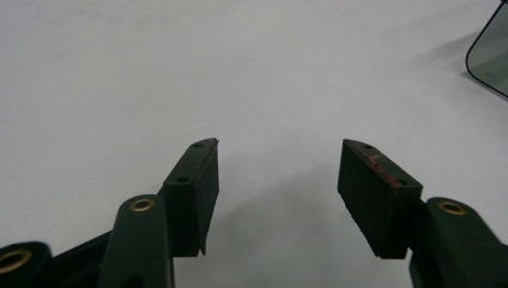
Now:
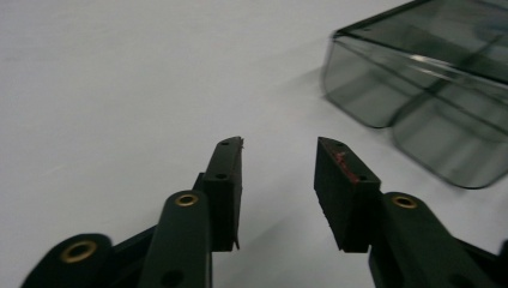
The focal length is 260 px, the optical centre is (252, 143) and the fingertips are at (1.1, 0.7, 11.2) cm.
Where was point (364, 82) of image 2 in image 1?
out of view
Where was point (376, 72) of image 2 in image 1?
out of view
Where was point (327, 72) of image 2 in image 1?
[475, 44]
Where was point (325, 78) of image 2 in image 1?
[470, 52]
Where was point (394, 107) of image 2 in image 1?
out of view
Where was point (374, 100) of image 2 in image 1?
out of view
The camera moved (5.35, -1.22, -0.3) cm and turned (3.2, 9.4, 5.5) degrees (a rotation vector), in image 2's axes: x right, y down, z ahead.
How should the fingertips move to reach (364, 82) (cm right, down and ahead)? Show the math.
Same point in image 1: out of view, so can't triangulate
Estimated depth ≈ 17.0 cm
Right of the camera = (x − centre x) × depth / focal length = (364 − 252) × 17.0 / 260 = 7.3 cm
Down from the camera = (y − centre y) × depth / focal length = (82 − 143) × 17.0 / 260 = -4.0 cm
Offset = (right, down, depth) − fingertips = (7.3, -4.0, 17.0) − (1.1, 0.7, 11.2) = (6.2, -4.7, 5.8) cm
Would closing now pinch that exact spot? no
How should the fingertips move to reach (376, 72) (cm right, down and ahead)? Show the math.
Same point in image 1: out of view, so can't triangulate
Estimated depth ≈ 16.1 cm
Right of the camera = (x − centre x) × depth / focal length = (376 − 252) × 16.1 / 260 = 7.7 cm
Down from the camera = (y − centre y) × depth / focal length = (72 − 143) × 16.1 / 260 = -4.4 cm
Offset = (right, down, depth) − fingertips = (7.7, -4.4, 16.1) − (1.1, 0.7, 11.2) = (6.6, -5.1, 4.9) cm
Would closing now pinch that exact spot? no
